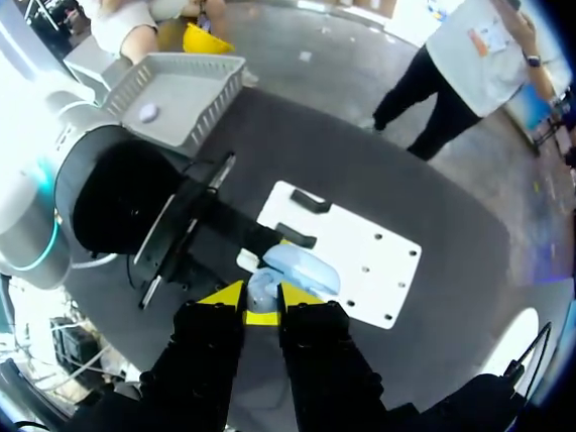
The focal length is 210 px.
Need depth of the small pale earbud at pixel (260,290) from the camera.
0.106 m.
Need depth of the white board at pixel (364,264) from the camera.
0.332 m.
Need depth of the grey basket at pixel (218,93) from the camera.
0.323 m.
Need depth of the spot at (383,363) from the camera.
0.294 m.
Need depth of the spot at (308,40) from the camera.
1.469 m.
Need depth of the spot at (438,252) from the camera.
0.340 m.
